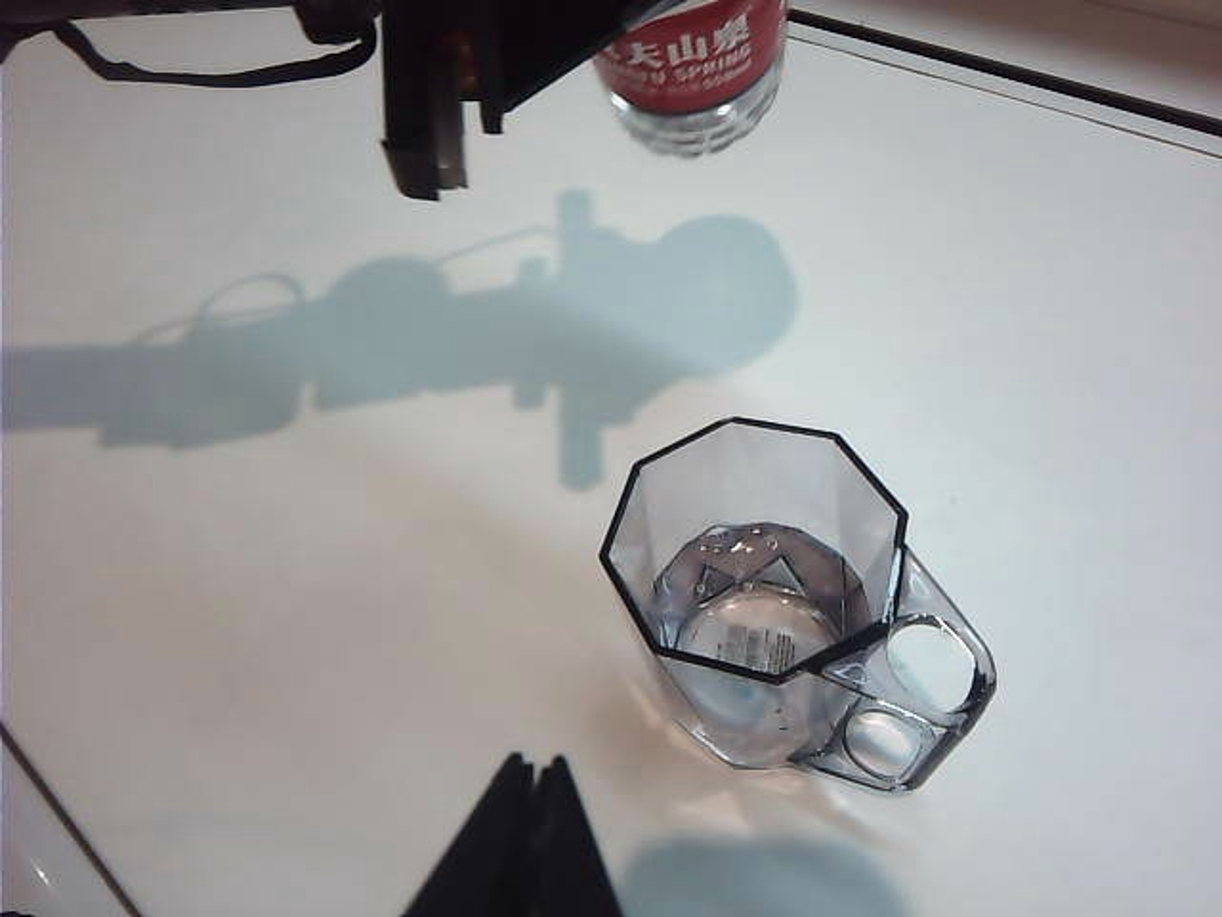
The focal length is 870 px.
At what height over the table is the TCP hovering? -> The drop is 8.1 inches.
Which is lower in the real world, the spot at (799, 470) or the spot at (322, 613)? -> The spot at (322, 613) is lower.
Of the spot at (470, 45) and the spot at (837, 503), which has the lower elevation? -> The spot at (837, 503) is lower.
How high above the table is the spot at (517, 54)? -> It's 7.5 inches up.
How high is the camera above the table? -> It's 11.9 inches up.
